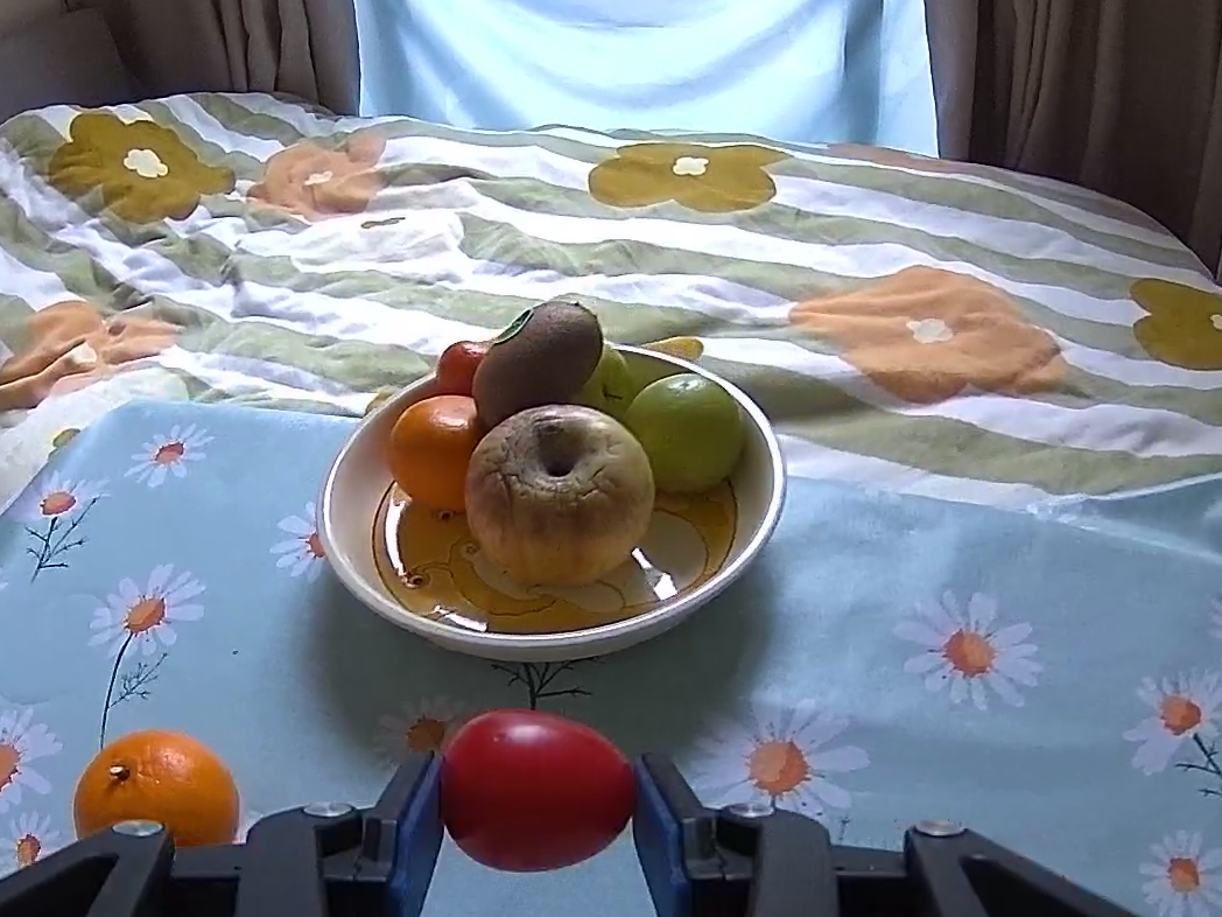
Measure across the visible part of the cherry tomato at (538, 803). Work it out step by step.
True size ≈ 2.5 cm
Edge pixels: (538, 712), (538, 872)
Size in the image = 872 - 712 = 160 px
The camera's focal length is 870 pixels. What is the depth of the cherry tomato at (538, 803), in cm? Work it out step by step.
Depth = focal length · true size / size in the image = 870 · 2.5 / 160 = 13.6 cm
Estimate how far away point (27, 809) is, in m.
0.306
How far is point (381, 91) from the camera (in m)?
1.596
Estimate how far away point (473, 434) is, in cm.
36.3
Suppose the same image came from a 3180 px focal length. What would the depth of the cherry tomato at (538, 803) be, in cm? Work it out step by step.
Depth = focal length · true size / size in the image = 3180 · 2.5 / 160 = 49.7 cm
